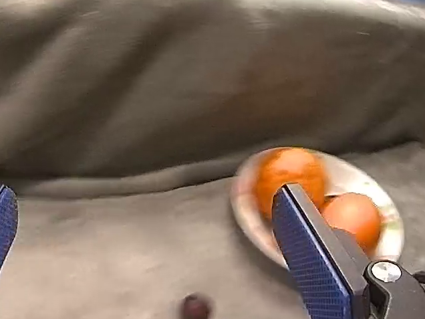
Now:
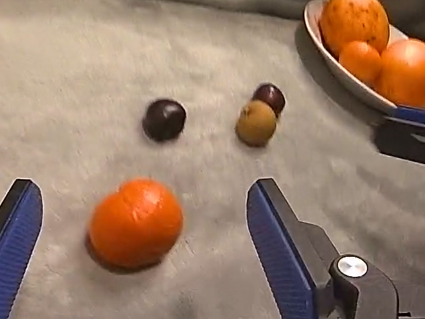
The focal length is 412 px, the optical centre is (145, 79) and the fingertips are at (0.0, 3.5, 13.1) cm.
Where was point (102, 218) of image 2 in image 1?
out of view
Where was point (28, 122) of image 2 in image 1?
out of view
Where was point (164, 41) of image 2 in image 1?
[90, 260]
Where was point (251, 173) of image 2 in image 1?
out of view
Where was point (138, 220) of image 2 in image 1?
out of view
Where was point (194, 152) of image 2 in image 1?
out of view
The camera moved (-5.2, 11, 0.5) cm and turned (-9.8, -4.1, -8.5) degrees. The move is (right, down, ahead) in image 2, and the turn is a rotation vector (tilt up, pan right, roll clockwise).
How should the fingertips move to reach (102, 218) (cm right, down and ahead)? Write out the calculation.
In image 1: out of view, so can't triangulate
Depth by eye: about 15.9 cm
Right of the camera: about -1.7 cm
Down from the camera: about 5.6 cm
From the fingertips = (right, down, depth) - fingertips = (-1.7, 5.6, 15.9) - (0.0, 3.5, 13.1) = (-1.7, 2.1, 2.8) cm
Between the fingers? no
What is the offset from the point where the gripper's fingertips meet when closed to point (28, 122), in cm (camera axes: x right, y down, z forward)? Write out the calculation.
In image 1: out of view, so can't triangulate
Depth by eye: about 21.8 cm
Right of the camera: about -6.4 cm
Down from the camera: about 2.3 cm
From the fingertips = (right, down, depth) - fingertips = (-6.4, 2.3, 21.8) - (0.0, 3.5, 13.1) = (-6.4, -1.2, 8.7) cm
Between the fingers? no
